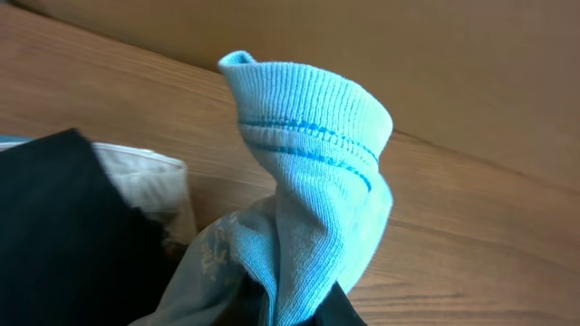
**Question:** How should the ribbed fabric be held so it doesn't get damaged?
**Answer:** Grip it gently and avoid pulling hard, so the knit doesn't stretch or snag.

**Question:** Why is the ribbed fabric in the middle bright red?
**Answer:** It isn't red; the ribbed fabric is light blue.

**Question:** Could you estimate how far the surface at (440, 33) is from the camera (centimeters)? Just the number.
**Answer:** 33.1

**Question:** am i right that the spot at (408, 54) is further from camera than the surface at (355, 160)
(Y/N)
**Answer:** Y.

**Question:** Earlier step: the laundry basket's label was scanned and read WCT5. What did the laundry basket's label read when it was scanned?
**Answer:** The laundry basket's label read WCT5.

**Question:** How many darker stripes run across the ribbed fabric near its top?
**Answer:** Two stripes

